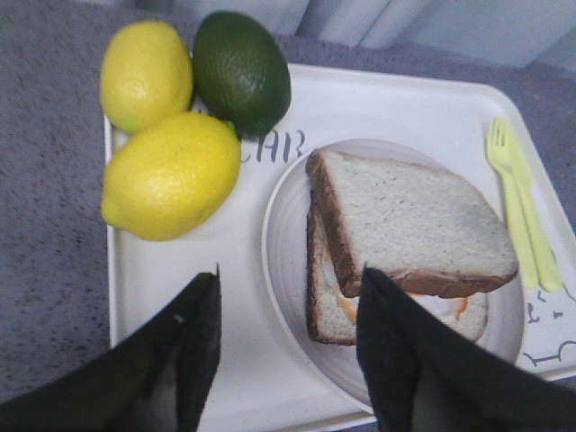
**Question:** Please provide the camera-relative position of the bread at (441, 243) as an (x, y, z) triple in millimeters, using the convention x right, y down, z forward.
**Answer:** [98, 31, 285]

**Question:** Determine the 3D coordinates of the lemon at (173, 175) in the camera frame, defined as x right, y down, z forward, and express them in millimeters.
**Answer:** [-62, -11, 236]

